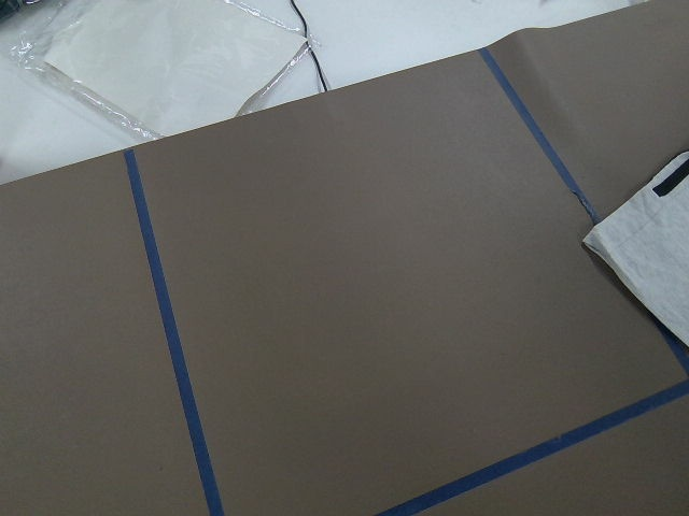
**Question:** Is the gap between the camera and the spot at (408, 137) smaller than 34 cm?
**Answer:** No.

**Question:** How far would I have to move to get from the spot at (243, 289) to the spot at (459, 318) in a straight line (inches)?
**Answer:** Roughly 7.5 in.

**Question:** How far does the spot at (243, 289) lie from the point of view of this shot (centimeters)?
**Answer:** 44.5 cm from the camera.

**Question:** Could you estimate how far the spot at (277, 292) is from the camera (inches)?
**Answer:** It's about 17.5 in away.

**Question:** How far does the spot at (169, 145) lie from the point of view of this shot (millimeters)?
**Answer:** The camera is 507 mm from the spot at (169, 145).

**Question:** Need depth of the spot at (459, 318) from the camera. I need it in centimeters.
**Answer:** The depth is 43.7 cm.

